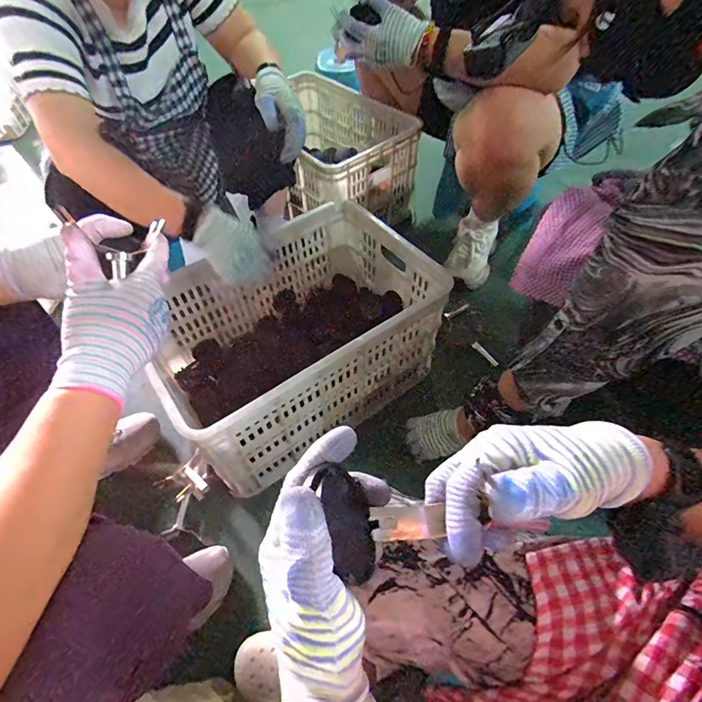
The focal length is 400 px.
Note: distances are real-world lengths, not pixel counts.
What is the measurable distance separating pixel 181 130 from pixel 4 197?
1.19m

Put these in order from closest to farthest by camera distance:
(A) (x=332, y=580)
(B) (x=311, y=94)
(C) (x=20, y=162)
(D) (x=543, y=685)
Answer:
(A) (x=332, y=580) < (D) (x=543, y=685) < (B) (x=311, y=94) < (C) (x=20, y=162)

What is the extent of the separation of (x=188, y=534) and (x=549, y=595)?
63.1cm

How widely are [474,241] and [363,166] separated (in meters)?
0.36

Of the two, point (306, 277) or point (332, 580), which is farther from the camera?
point (306, 277)

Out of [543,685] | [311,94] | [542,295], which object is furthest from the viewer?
[311,94]

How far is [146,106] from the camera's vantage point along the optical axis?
0.80m

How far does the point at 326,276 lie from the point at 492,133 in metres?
0.49

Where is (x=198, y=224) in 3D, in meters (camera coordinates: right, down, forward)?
(-0.246, -0.203, 0.651)

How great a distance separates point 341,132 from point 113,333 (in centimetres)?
131.7

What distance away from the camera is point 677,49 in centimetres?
33.9

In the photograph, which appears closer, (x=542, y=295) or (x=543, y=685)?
(x=543, y=685)

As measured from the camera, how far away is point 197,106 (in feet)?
2.88

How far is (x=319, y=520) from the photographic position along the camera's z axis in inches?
7.78

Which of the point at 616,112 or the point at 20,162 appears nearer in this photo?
the point at 616,112

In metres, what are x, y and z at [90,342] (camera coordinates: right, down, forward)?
(-0.230, -0.007, 0.355)

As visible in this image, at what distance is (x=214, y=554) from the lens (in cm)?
69.2

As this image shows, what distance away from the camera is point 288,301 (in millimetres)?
1000

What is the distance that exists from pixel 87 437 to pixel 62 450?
0.85 inches

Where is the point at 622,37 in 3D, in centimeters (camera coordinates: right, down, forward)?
(25.0, -29.0, 37.2)

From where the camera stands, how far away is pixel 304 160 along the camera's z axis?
3.521 feet

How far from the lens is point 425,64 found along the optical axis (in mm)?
800

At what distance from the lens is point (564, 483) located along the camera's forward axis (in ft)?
0.72
